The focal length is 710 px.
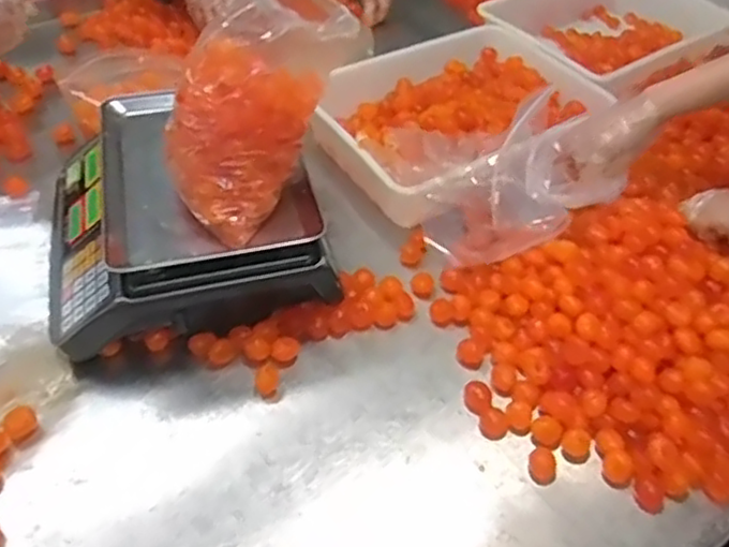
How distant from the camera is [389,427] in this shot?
78.6 cm

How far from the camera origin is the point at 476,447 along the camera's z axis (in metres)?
0.775

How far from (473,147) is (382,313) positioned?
29.0 centimetres

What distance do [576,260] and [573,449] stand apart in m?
0.231

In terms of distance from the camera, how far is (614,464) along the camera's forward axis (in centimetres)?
73.8

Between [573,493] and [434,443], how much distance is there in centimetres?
14.9

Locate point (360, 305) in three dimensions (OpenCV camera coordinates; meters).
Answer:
(-0.004, 0.037, 0.876)

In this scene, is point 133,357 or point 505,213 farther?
point 505,213

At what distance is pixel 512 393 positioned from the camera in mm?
810

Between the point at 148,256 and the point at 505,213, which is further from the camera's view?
the point at 505,213

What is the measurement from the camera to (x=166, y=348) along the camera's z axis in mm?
837

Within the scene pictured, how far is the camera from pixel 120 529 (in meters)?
0.706

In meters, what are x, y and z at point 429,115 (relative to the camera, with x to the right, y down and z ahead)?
(0.099, -0.242, 1.064)

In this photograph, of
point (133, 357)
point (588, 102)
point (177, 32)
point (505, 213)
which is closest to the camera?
point (133, 357)

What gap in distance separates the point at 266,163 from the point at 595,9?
0.970 meters

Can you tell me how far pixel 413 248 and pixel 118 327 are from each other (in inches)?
14.77

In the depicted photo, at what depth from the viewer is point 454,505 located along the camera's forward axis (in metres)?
0.737

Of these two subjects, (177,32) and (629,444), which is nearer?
(629,444)

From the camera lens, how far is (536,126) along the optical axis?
1.001 metres

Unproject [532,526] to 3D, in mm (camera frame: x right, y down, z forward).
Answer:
(166, 247, 721)

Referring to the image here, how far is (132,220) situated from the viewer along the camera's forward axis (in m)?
0.802

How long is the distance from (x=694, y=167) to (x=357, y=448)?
68.7cm

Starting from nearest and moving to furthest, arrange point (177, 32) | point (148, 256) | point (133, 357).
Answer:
point (148, 256) < point (133, 357) < point (177, 32)
